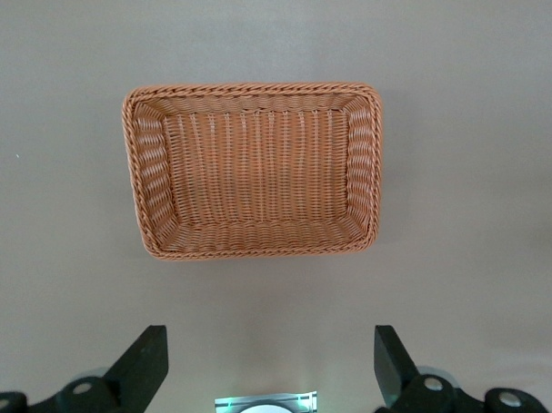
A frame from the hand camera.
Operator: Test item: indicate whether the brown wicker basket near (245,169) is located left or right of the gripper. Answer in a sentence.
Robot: The lateral correction needed for the brown wicker basket near (245,169) is to the left.
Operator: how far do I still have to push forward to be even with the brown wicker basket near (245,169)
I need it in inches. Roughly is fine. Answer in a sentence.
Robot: Looking down the gripper's axis, the fingertips are behind the brown wicker basket near (245,169) by 15 inches.
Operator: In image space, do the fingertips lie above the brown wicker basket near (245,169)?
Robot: No.
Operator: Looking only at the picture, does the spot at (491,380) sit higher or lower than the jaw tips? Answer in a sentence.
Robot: In the picture, the spot at (491,380) appears lower than the jaw tips.
